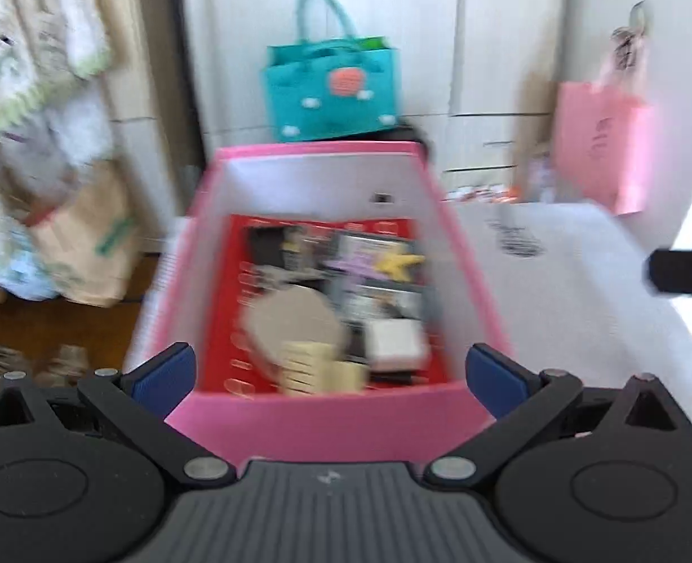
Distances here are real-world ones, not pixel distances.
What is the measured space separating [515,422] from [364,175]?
39.7 cm

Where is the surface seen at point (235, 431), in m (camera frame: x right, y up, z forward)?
(-0.062, -0.087, 0.226)

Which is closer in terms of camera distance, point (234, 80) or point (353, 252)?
point (353, 252)

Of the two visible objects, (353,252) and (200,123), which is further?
(200,123)

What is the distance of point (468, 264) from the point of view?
0.931 feet

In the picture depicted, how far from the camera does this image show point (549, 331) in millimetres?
378

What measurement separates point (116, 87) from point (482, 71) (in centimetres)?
106.9

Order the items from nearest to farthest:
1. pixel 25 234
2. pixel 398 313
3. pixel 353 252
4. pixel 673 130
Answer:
pixel 398 313
pixel 353 252
pixel 673 130
pixel 25 234

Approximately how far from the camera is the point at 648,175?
0.77m

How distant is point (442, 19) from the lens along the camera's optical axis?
37.01 inches

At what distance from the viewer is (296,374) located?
0.956 feet

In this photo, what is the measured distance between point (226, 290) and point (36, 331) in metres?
1.21

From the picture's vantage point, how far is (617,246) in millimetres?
480

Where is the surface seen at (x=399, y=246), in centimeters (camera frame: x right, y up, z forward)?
(5.5, 3.5, 42.5)

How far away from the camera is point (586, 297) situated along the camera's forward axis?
1.348ft

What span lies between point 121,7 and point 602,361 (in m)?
1.28

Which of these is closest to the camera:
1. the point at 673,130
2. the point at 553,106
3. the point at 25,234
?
the point at 673,130

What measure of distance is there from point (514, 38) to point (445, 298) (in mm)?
1041

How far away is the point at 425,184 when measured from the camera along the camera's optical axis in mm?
380

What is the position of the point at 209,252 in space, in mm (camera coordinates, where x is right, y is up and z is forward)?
(-119, 25, 357)

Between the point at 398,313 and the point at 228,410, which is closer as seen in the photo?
the point at 228,410

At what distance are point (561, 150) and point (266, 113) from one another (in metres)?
0.82

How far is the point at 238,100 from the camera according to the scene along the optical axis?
1.01 m
